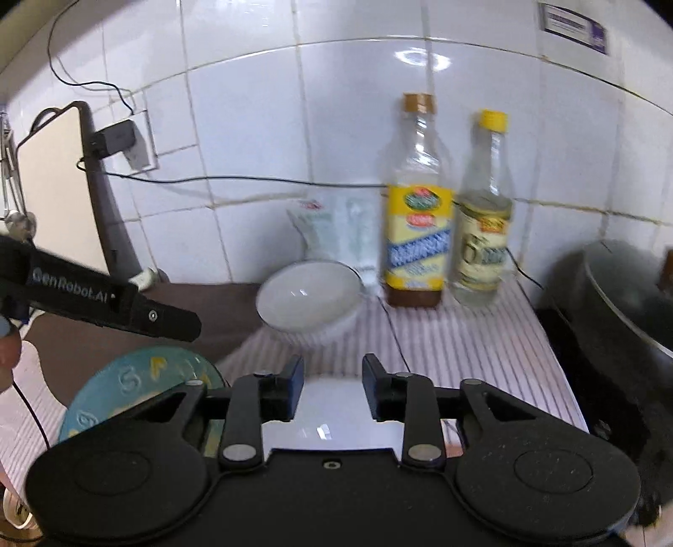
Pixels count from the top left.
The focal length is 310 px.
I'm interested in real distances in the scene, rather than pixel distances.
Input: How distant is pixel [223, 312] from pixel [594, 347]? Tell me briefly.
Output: That's roughly 48.1 cm.
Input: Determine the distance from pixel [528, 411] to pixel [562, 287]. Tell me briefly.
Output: They're about 50.8 cm apart.
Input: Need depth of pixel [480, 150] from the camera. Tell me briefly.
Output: Depth: 31.3 cm.
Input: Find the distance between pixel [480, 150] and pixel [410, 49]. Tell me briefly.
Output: It's about 14.8 cm.
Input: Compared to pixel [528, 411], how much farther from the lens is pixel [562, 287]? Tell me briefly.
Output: Depth difference is 36.9 cm.
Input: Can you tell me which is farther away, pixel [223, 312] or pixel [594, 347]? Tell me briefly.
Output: My answer is pixel [223, 312].
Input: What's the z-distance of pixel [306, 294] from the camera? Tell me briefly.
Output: It's roughly 39.0 cm from the lens.
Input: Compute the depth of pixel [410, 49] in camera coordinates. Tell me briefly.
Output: Looks like 27.5 cm.
